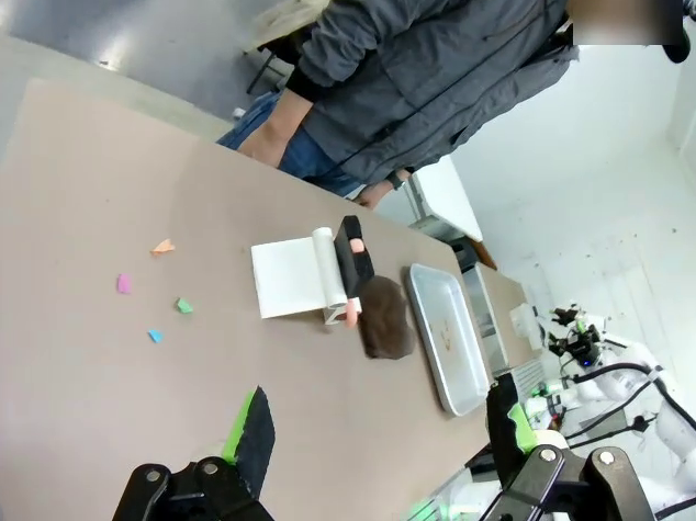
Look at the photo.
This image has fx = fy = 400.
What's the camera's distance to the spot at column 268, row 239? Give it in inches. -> About 22.3 in from the camera.
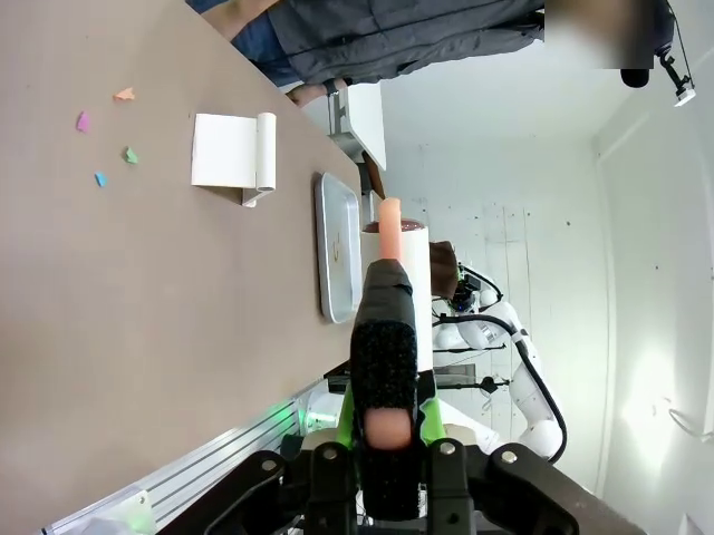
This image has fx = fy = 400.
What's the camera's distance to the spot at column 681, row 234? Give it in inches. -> About 77.6 in from the camera.
